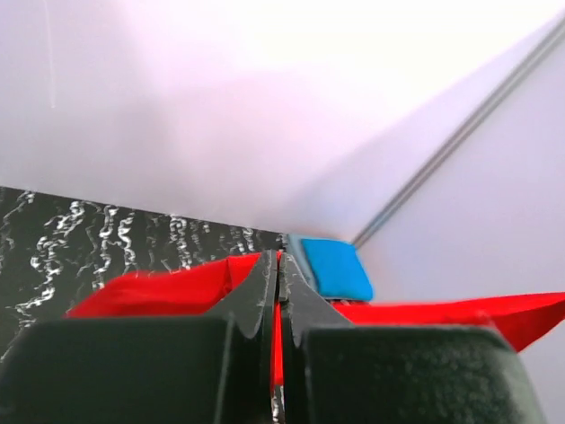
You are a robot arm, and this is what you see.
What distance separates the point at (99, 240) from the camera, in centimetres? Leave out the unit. 77.5
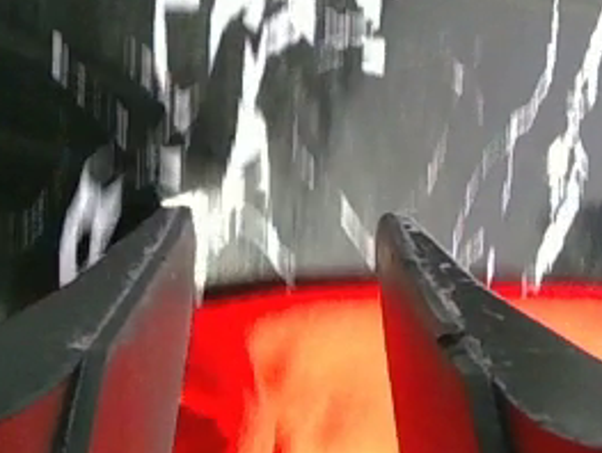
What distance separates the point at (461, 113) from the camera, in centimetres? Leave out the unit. 19.0
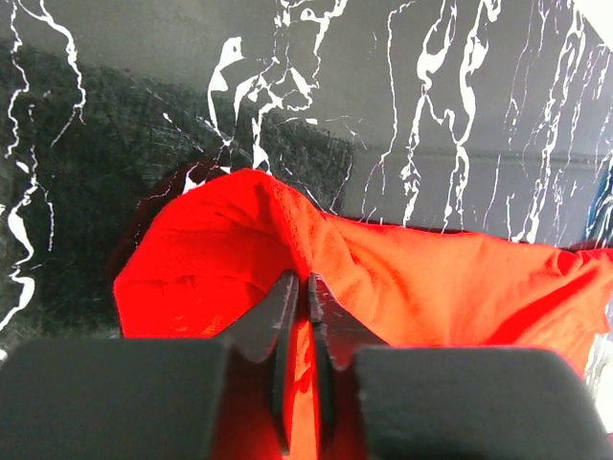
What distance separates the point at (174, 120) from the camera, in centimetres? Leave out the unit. 13.1
